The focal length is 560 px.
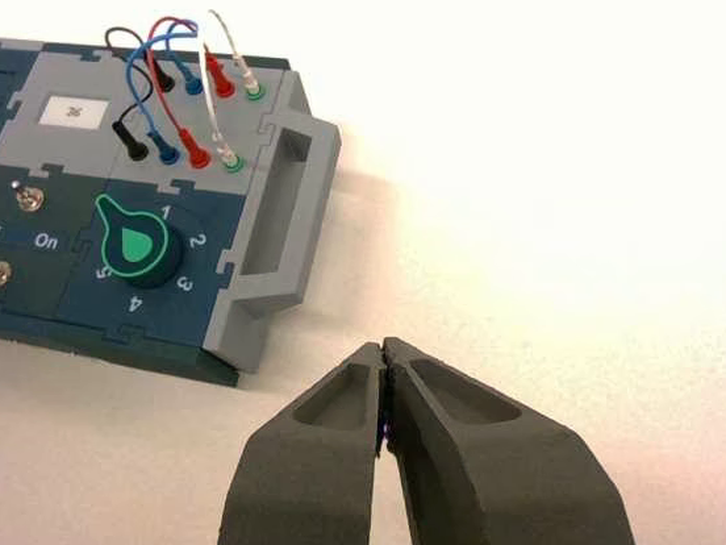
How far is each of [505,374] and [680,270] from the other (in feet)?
0.468

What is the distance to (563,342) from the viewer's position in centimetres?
38.3

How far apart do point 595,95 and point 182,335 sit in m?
0.363

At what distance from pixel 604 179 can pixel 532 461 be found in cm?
39.0

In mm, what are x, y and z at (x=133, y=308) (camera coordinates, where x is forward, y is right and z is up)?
(331, -138, -22)

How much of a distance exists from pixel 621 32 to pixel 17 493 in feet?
1.924

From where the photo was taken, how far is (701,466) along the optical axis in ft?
1.143

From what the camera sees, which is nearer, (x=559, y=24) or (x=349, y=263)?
(x=349, y=263)

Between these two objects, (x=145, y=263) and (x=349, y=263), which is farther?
(x=349, y=263)

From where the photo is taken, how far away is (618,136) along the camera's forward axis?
0.433 metres

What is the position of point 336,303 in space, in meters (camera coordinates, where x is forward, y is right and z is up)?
(0.410, -0.020, -0.022)

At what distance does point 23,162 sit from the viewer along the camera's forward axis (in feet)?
1.244

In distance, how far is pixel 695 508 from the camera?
13.41 inches

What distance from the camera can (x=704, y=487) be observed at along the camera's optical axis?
344 mm

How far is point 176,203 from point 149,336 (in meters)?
0.087

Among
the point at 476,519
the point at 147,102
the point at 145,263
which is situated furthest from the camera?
the point at 147,102

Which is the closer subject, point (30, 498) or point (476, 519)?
point (476, 519)

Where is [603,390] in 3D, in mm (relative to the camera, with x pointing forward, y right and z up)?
(370, 156, -77)

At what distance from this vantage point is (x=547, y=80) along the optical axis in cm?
45.8

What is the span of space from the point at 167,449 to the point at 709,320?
1.240 ft

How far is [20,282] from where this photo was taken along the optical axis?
346mm

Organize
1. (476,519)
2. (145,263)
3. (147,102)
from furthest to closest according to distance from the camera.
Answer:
(147,102) > (145,263) > (476,519)

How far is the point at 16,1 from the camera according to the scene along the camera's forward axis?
22.22 inches
